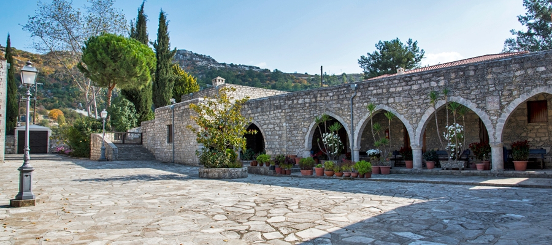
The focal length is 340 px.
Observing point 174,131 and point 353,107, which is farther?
point 174,131

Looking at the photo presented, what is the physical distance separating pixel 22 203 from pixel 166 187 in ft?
9.73

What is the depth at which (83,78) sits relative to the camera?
2567 cm

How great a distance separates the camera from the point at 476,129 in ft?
39.8

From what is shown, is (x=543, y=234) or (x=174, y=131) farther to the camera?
(x=174, y=131)

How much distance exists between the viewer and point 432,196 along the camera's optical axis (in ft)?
20.3

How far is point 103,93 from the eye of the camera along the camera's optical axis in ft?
102

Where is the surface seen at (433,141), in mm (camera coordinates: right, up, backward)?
(6216, -760, -13266)

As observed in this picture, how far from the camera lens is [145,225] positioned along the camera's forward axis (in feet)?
13.9

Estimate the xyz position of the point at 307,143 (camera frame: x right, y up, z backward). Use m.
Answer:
(1.28, -0.86, -13.65)

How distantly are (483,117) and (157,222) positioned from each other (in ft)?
30.0

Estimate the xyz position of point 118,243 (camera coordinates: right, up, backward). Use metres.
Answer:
(-1.62, -1.24, -3.46)

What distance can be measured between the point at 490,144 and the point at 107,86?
2133cm

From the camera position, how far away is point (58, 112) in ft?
146

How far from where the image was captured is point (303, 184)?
8.58 m

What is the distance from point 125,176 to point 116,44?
41.6 feet

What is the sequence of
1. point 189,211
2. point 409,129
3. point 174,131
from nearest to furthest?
point 189,211
point 409,129
point 174,131

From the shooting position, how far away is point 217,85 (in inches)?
860

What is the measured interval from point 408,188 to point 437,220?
10.1 feet

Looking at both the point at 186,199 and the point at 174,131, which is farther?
the point at 174,131

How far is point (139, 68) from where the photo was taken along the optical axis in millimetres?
21391

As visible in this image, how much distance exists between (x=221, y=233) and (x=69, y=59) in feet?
87.3

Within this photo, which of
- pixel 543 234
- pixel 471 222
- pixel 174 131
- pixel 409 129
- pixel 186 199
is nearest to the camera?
pixel 543 234
